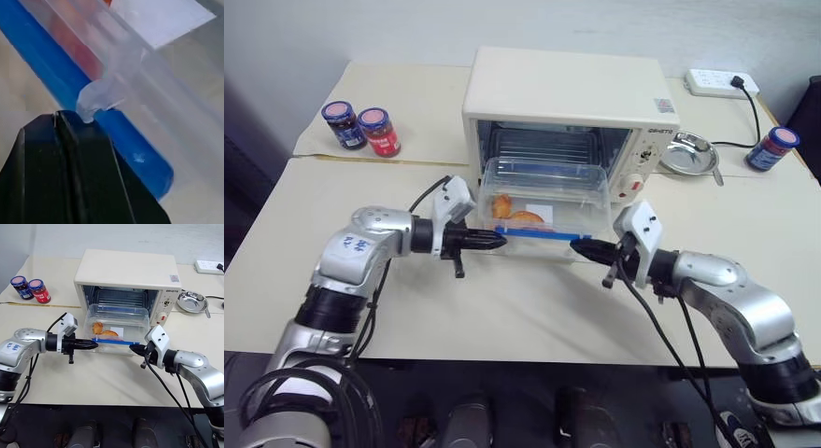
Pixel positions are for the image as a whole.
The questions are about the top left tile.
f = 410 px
Operator: Need depth of the spot at column 103, row 80 from the camera.
Robot: around 10.1 centimetres
Operator: Need depth of the spot at column 77, row 220 from the camera.
Robot: around 6.1 centimetres
Operator: Need depth of the blue clip bar seen at column 22, row 44 from the camera.
Robot: around 10.8 centimetres
Operator: Need depth of the spot at column 71, row 182 from the camera.
Robot: around 6.7 centimetres
